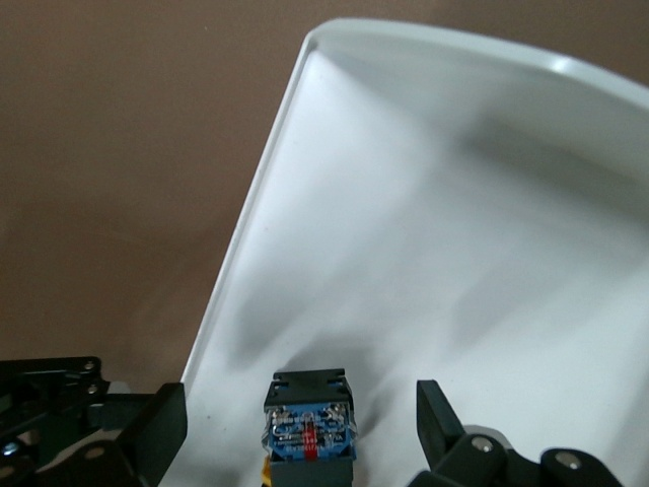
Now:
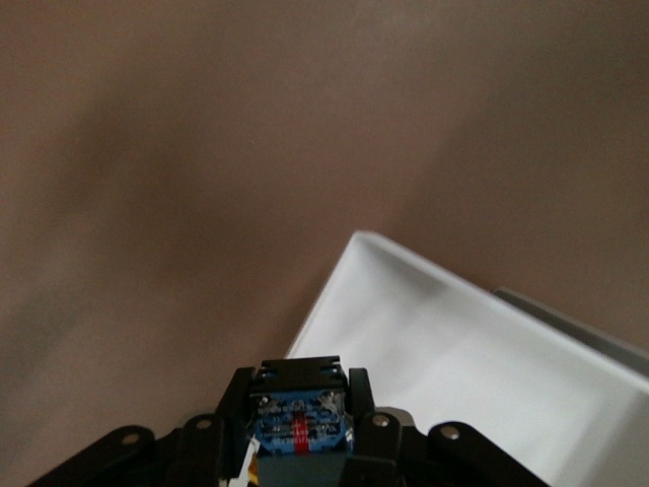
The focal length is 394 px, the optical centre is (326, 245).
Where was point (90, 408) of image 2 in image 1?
hidden
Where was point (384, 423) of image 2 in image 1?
on the gripper
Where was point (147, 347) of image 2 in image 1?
[114, 294]
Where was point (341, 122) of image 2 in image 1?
out of view
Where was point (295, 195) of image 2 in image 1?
[264, 89]
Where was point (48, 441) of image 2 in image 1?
hidden
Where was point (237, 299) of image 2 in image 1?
[211, 226]
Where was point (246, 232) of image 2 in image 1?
[211, 142]
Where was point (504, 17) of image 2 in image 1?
out of view
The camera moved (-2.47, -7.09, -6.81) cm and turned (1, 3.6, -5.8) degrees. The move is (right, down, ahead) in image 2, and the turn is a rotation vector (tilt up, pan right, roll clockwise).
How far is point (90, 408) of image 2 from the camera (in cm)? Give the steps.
Same point in image 1: hidden, so can't triangulate
Depth ≈ 37.9 cm
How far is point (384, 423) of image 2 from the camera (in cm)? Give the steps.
Same point in image 1: it moves with the camera, so can't triangulate
Depth ≈ 11.4 cm
